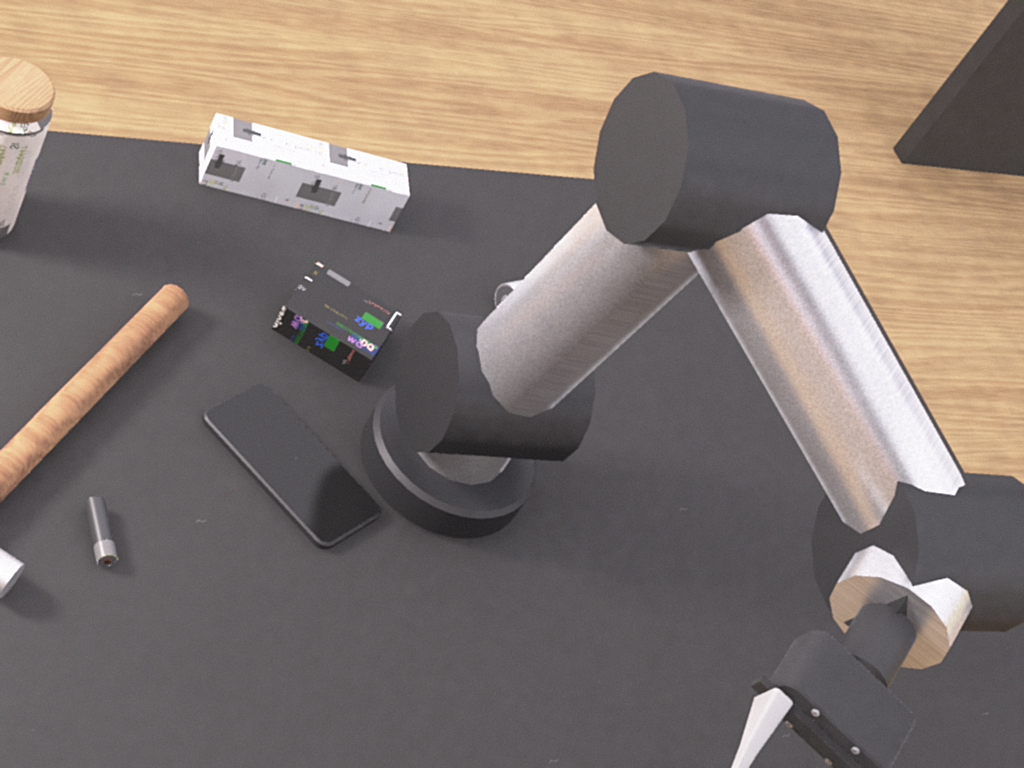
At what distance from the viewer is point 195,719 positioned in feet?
4.049

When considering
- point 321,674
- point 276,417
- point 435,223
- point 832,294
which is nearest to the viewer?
point 832,294

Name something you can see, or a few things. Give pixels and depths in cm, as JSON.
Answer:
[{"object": "box", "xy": [336, 321], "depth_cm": 149.4}, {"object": "phone", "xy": [291, 466], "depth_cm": 140.3}]

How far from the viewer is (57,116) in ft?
8.235

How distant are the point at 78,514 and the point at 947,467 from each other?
0.595 metres

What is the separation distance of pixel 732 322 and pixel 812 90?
2.336 meters

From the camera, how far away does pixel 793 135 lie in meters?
1.145

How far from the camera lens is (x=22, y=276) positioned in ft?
4.663

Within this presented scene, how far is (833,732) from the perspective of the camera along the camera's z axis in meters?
1.121

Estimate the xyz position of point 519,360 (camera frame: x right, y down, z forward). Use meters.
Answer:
(0.005, -0.017, 1.317)

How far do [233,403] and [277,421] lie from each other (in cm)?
3.6

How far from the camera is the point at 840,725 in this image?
1.116 m

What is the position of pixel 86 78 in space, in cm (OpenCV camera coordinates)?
(-59.3, -42.6, 258.5)

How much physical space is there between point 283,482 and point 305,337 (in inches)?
5.97

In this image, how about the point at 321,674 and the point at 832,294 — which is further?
the point at 321,674

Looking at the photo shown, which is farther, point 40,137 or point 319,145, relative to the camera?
point 319,145

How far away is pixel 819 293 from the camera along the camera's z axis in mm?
1156

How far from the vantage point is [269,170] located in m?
1.571
